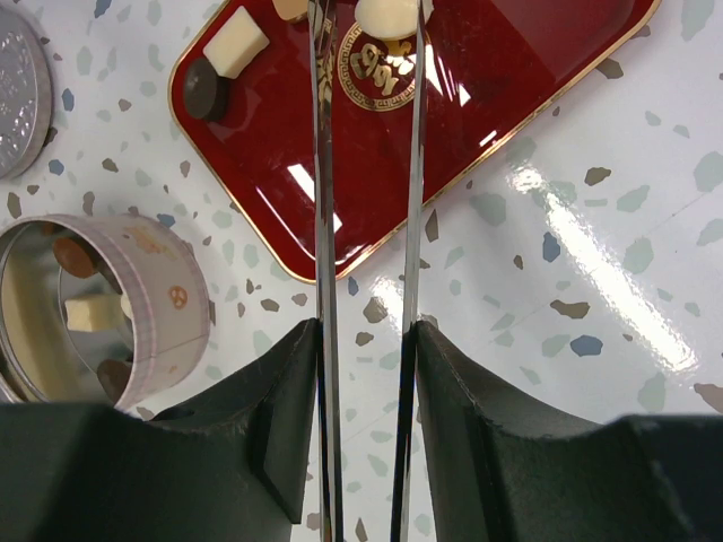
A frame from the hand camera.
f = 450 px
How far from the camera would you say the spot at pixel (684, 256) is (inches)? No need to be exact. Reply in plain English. The spot at pixel (684, 256) appears at a camera distance of 9 inches.
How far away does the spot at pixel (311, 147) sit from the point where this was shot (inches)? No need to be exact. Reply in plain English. In this image, the depth of the spot at pixel (311, 147) is roughly 11 inches.
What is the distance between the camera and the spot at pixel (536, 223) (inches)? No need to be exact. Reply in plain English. The range from the camera to the spot at pixel (536, 223) is 9 inches.
